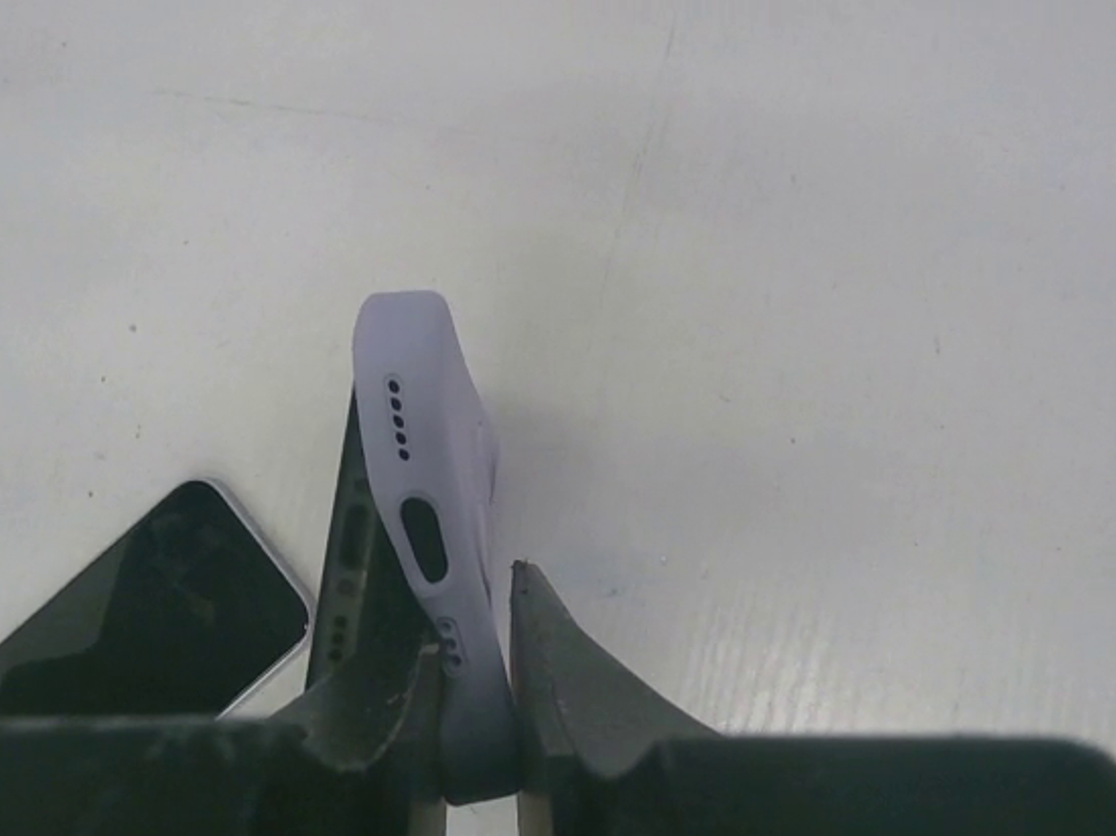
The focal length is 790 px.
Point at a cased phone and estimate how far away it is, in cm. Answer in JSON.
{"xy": [423, 425], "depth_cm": 10.2}
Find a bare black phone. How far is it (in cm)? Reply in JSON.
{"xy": [189, 613], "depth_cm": 25.9}
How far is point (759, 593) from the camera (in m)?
0.238
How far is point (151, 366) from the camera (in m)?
0.281
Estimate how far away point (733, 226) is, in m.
0.255
